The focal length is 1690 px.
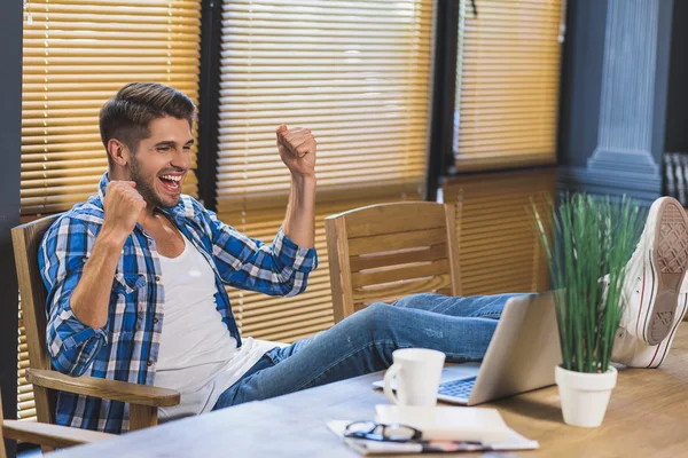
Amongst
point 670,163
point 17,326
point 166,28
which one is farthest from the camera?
point 670,163

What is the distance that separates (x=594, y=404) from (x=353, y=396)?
16.4 inches

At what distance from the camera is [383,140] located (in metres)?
6.46

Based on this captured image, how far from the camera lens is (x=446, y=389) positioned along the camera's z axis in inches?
113

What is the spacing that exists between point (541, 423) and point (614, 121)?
16.7 ft

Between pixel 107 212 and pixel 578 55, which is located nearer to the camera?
pixel 107 212

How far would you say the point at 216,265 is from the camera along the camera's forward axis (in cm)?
436

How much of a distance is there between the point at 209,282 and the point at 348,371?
833mm

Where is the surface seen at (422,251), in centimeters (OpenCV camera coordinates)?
(22, 6, 469)

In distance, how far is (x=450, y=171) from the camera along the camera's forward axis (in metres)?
7.01

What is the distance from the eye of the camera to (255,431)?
2.47 metres

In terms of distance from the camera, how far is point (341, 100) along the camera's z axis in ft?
20.0

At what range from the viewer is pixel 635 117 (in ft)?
24.6

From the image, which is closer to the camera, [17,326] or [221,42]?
[17,326]

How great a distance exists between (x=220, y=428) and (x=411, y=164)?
4.34 m

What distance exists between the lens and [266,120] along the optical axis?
18.6 feet

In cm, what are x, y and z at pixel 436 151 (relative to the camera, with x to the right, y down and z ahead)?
(38, -32, 697)

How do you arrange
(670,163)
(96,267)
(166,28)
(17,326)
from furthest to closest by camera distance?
(670,163) > (166,28) > (17,326) > (96,267)

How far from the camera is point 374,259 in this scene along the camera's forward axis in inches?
177

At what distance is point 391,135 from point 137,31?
71.9 inches

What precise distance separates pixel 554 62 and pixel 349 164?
6.10ft

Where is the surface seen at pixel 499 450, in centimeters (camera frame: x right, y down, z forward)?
(22, 32, 242)
